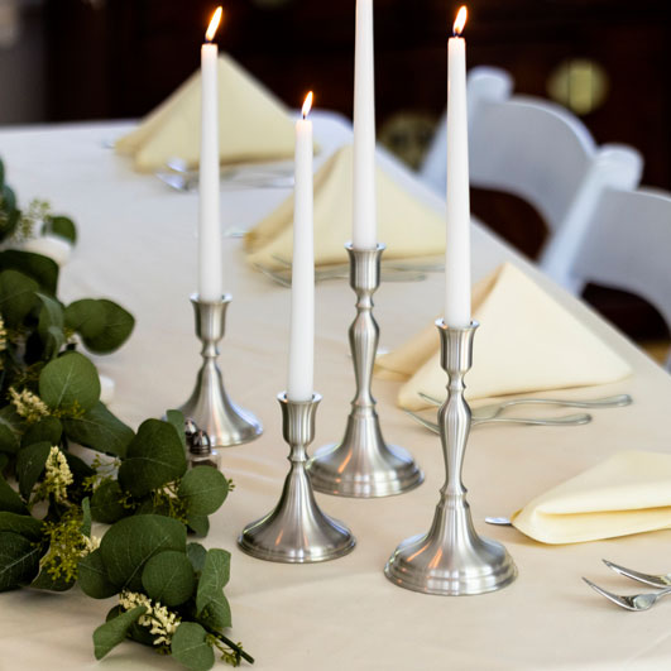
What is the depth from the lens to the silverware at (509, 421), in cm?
272.1
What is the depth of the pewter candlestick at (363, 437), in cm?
256.9
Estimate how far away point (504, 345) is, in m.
2.810
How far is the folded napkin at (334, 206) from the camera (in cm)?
329.9
